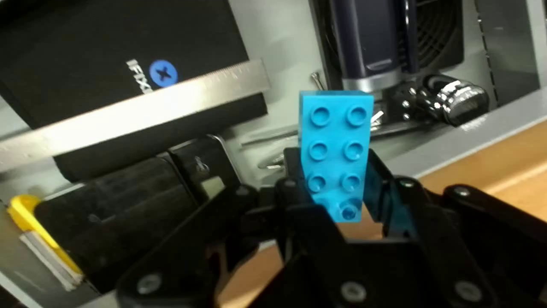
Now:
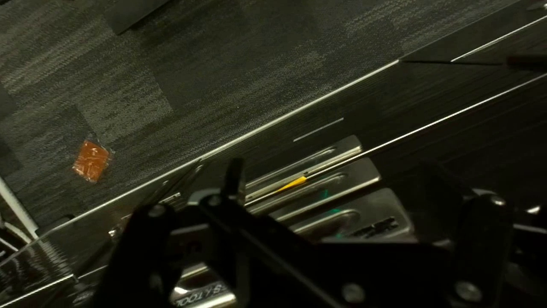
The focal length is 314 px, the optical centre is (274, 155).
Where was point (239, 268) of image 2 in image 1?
on the gripper
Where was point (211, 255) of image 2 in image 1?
on the gripper
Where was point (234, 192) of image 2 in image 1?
on the gripper
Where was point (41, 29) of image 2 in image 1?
out of view
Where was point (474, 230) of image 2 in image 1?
on the gripper
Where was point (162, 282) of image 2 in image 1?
on the gripper
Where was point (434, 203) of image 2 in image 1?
on the gripper
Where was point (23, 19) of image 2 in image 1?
out of view
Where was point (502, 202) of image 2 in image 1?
on the gripper
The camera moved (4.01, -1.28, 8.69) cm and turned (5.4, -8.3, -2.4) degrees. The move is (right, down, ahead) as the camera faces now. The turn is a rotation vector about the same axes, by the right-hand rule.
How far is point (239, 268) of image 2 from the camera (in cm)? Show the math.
Match in image 1: it moves with the camera, so can't triangulate
Estimated depth ≈ 9.8 cm
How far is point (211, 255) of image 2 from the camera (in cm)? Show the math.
Match in image 1: it moves with the camera, so can't triangulate
Estimated depth ≈ 11.7 cm
